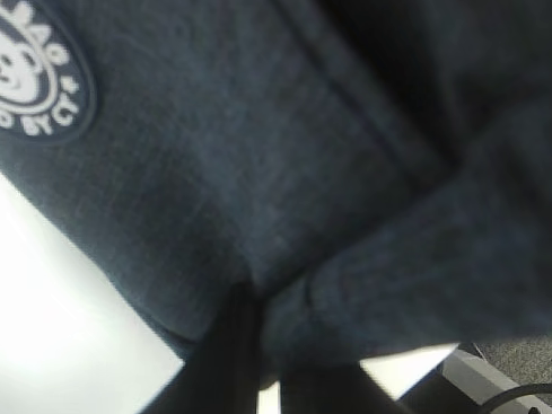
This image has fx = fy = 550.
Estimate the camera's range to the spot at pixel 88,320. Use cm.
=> About 16.3 centimeters.
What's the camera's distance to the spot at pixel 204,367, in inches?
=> Looks like 3.4 inches.
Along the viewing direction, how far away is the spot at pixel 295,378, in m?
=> I'd say 0.088 meters.
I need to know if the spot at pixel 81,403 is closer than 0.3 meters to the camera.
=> Yes
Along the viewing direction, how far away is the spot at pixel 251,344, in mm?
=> Maybe 94 millimeters.
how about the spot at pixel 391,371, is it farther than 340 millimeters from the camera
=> No
